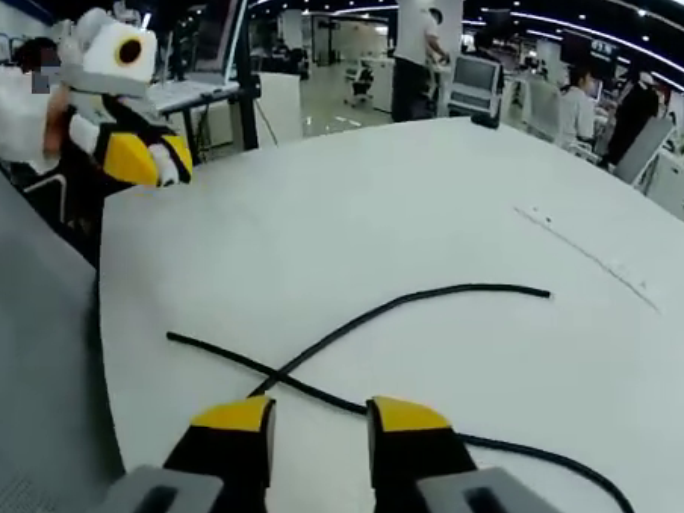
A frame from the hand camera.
**Question:** Pixel column 422, row 250 and pixel column 548, row 102: which one is nearer to the camera?
**Answer:** Pixel column 422, row 250

**Question:** Can you measure pixel column 309, row 221 to pixel column 548, row 102 (millimetres)?
**Answer:** ~2422 millimeters

**Question:** I need the depth offset of pixel column 309, row 221 relative to pixel column 456, row 357, please. In millimetres, please.
**Answer:** ~163 millimeters

**Question:** Depth reading at pixel column 357, row 79 (millimetres)?
**Answer:** ~4023 millimeters

